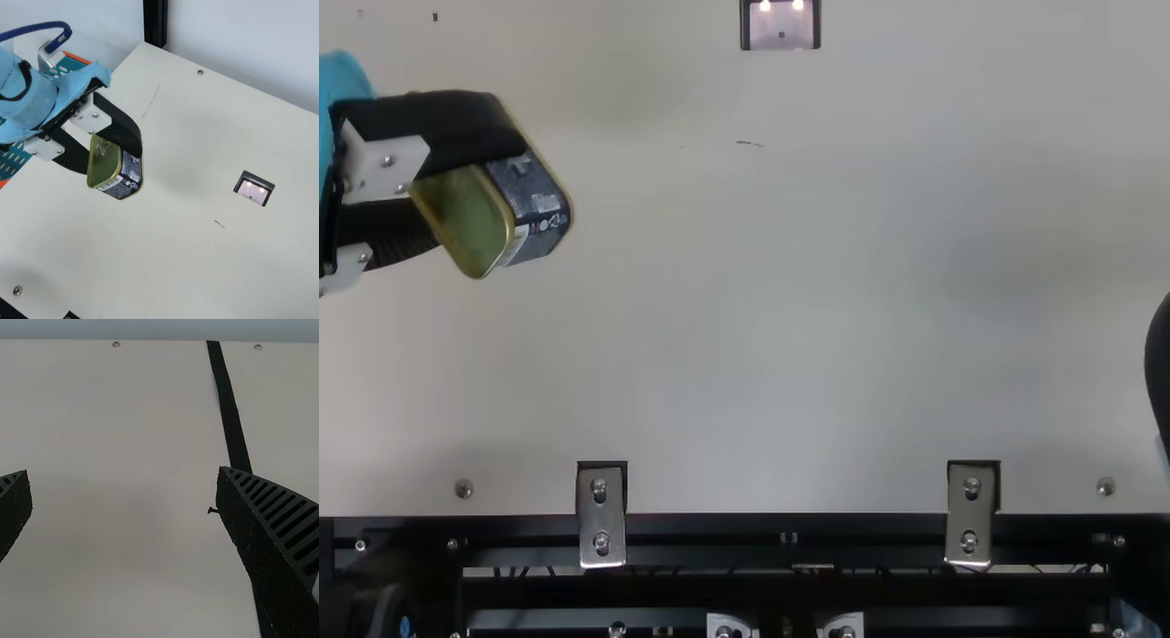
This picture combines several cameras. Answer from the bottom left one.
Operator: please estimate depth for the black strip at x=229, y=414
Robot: Approx. 15.9 inches
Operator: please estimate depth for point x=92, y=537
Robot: Approx. 11.1 inches
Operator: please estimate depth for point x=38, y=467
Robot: Approx. 13.1 inches
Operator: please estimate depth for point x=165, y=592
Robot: Approx. 10.0 inches
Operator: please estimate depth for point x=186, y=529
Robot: Approx. 11.6 inches
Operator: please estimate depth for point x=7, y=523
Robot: Approx. 3.9 inches
